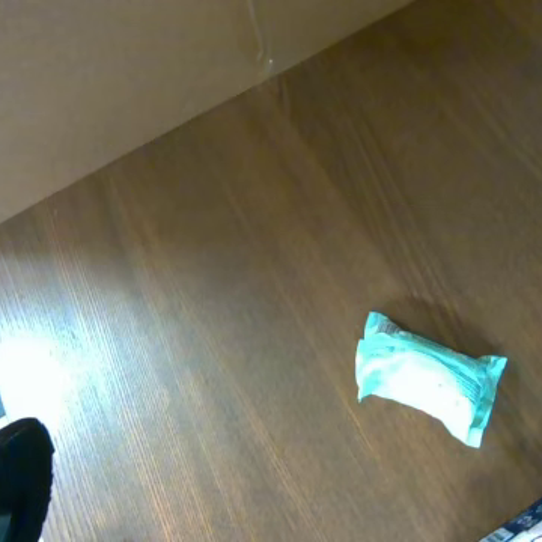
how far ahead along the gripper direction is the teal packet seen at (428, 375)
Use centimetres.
24.1 centimetres
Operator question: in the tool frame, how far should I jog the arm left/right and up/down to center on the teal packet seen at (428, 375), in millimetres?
82 millimetres right, then 171 millimetres down
